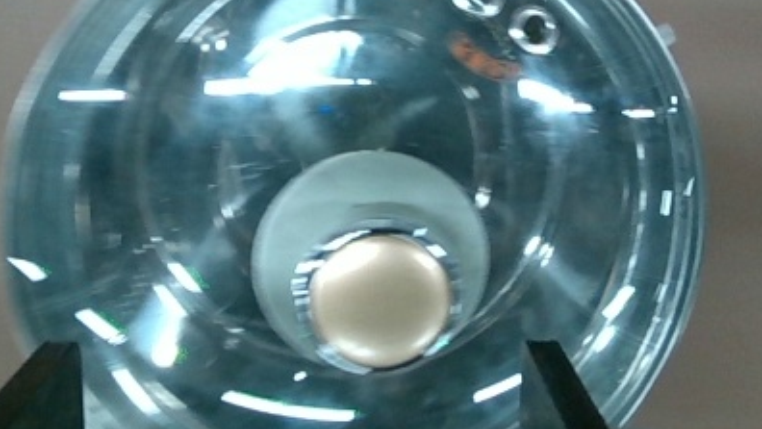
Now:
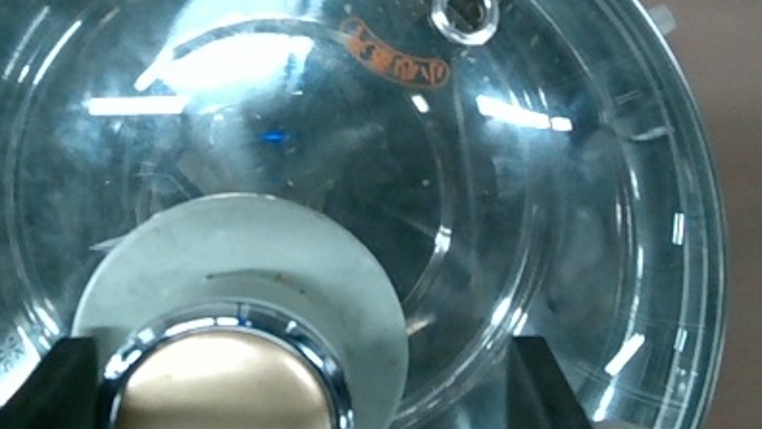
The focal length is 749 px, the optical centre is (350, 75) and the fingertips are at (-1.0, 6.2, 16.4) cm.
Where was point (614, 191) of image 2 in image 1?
[624, 168]
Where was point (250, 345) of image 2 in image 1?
[395, 246]
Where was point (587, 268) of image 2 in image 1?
[597, 227]
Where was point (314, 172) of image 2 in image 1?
[383, 138]
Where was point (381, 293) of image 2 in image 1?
[470, 222]
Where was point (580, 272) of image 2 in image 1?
[590, 229]
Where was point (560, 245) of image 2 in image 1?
[577, 207]
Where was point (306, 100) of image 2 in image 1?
[383, 84]
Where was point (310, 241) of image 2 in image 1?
[426, 183]
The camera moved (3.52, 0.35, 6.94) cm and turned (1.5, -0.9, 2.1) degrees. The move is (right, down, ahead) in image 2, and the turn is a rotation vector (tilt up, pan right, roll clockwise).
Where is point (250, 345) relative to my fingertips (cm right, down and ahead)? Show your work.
Match in image 1: (395, 246)
Lens distortion: small
Without the rotation = (395, 246) rotated by (-1.5, 0.9, -2.1) degrees = (414, 265)
Parallax in x = 414 - 250 = 164 px
Pixels from centre = 414 - 350 = 64 px
Depth = (focal length * move right - pixels from centre * move ahead) / parallax = (749 * 3.52 - 64 * 6.94) / 164 = (2636.48 - 444.16) / 164 = 2192.32 / 164 = 13.4 cm
Right of the camera = (x - centre x) * depth / focal length = (250 - 350) * 13.4 / 749 = -1.8 cm
Down from the camera = (y - centre y) * depth / focal length = (345 - 75) * 13.4 / 749 = 4.8 cm
Offset = (right, down, depth) - fingertips = (-1.8, 4.8, 13.4) - (-1.0, 6.2, 16.4) = (-0.8, -1.4, -3.0) cm
Between the fingers? maybe
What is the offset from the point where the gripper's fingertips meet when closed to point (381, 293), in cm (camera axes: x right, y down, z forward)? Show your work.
Match in image 1: (470, 222)
Lens distortion: small
Without the rotation = (470, 222) rotated by (-1.5, 0.9, -2.1) degrees = (489, 238)
Parallax in x = 489 - 381 = 108 px
Pixels from centre = 489 - 350 = 139 px
Depth = (focal length * move right - pixels from centre * move ahead) / parallax = (749 * 3.52 - 139 * 6.94) / 108 = (2636.48 - 964.66) / 108 = 1671.82 / 108 = 15.5 cm
Right of the camera = (x - centre x) * depth / focal length = (381 - 350) * 15.5 / 749 = 0.6 cm
Down from the camera = (y - centre y) * depth / focal length = (293 - 75) * 15.5 / 749 = 4.5 cm
Offset = (right, down, depth) - fingertips = (0.6, 4.5, 15.5) - (-1.0, 6.2, 16.4) = (1.6, -1.7, -0.9) cm
Between the fingers? maybe
